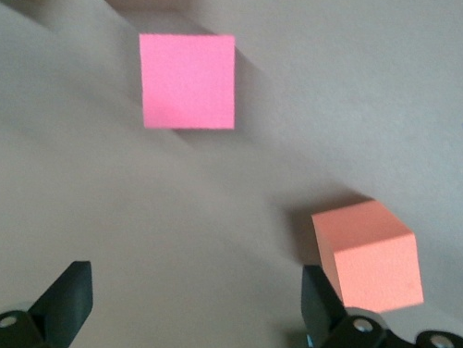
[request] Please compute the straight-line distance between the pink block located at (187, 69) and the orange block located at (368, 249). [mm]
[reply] approx 180 mm
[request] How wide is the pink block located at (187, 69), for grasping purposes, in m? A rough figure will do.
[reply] 0.06 m
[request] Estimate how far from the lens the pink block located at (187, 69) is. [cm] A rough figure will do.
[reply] It's about 23 cm away.
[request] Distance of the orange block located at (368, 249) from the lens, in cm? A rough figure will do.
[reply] Close to 26 cm.
